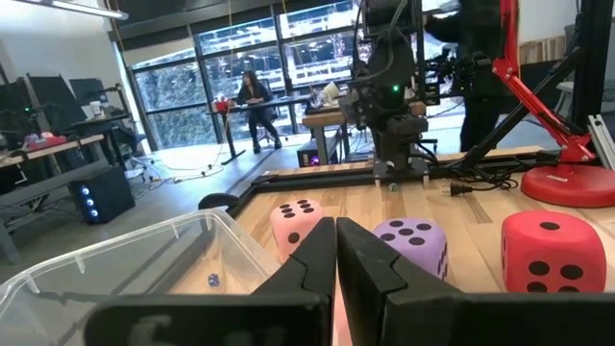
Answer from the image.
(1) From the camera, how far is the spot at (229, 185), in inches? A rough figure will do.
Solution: Roughly 142 in from the viewpoint.
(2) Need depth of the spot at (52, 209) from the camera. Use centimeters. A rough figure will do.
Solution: That's 367 cm.
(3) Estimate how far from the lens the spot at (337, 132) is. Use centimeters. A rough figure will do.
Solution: 291 cm, roughly.
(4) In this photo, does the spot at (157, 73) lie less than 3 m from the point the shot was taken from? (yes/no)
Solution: no
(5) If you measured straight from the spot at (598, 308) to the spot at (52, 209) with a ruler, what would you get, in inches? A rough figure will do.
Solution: They're about 189 in apart.
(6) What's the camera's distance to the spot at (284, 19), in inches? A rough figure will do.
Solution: It's 181 in away.
